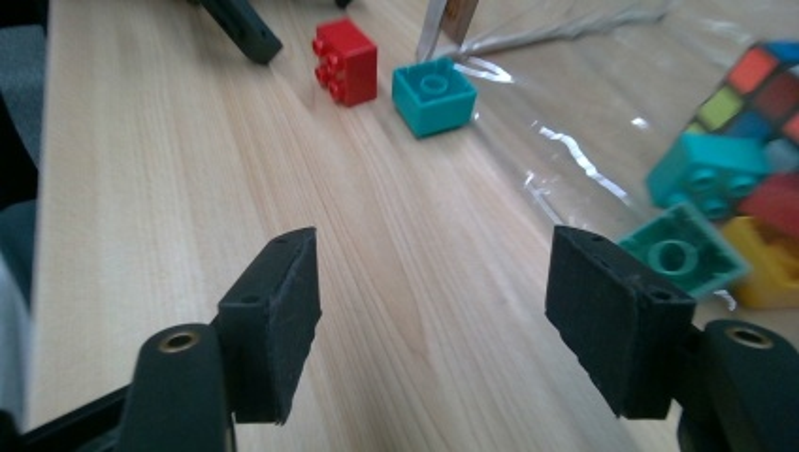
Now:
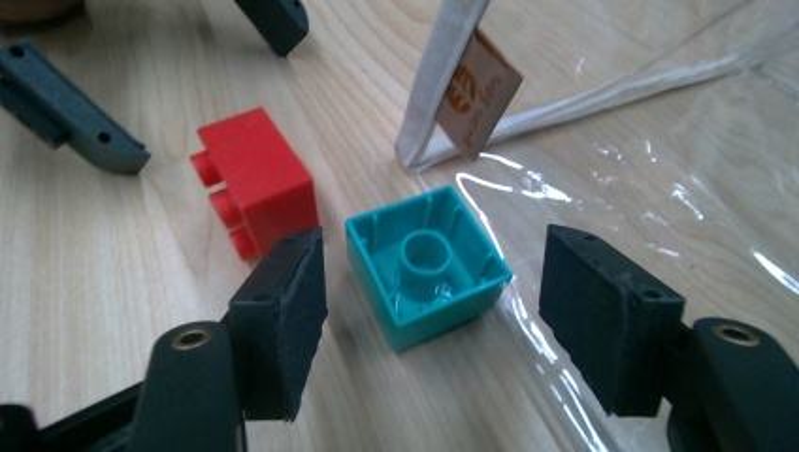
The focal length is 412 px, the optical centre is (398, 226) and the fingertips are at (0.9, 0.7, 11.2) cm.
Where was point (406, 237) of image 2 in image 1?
[424, 75]
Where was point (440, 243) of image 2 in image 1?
[442, 80]
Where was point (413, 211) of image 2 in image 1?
[428, 68]
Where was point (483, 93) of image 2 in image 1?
[463, 4]
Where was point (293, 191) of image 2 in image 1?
[367, 50]
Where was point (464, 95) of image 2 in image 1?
[454, 7]
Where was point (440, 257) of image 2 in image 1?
[442, 84]
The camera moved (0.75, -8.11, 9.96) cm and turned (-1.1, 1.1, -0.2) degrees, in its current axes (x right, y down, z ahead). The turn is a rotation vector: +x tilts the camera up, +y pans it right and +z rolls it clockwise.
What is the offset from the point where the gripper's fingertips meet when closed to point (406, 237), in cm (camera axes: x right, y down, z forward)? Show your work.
In image 1: (424, 75)
Lens distortion: small
Corrected for the turn = (424, 75) rotated by (1.1, -1.1, 0.2) degrees = (417, 66)
Parallax in y = 66 − 237 = -171 px
Pixels from centre = 66 − 226 = -160 px
Depth = (focal length × move down − pixels from centre × move ahead) ÷ parallax = (412 × (-8.11) − (-160) × 9.96) ÷ (-171) = (-3341.32 − (-1593.6)) ÷ (-171) = -1747.72 ÷ (-171) = 10.2 cm
Right of the camera = (x − centre x) × depth ÷ focal length = (406 − 398) × 10.2 ÷ 412 = 0.2 cm
Down from the camera = (y − centre y) × depth ÷ focal length = (237 − 226) × 10.2 ÷ 412 = 0.3 cm
From the fingertips = (right, down, depth) − fingertips = (0.2, 0.3, 10.2) − (0.9, 0.7, 11.2) = (-0.7, -0.4, -1.0) cm
Between the fingers? yes
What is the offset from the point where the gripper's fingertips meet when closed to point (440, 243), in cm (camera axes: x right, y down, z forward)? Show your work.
In image 1: (442, 80)
Lens distortion: small
Corrected for the turn = (442, 80) rotated by (1.1, -1.1, 0.2) degrees = (435, 71)
Parallax in y = 71 − 243 = -172 px
Pixels from centre = 71 − 226 = -155 px
Depth = (focal length × move down − pixels from centre × move ahead) ÷ parallax = (412 × (-8.11) − (-155) × 9.96) ÷ (-172) = (-3341.32 − (-1543.8)) ÷ (-172) = -1797.52 ÷ (-172) = 10.5 cm
Right of the camera = (x − centre x) × depth ÷ focal length = (440 − 398) × 10.5 ÷ 412 = 1.1 cm
Down from the camera = (y − centre y) × depth ÷ focal length = (243 − 226) × 10.5 ÷ 412 = 0.4 cm
From the fingertips = (right, down, depth) − fingertips = (1.1, 0.4, 10.5) − (0.9, 0.7, 11.2) = (0.2, -0.3, -0.7) cm
Between the fingers? yes
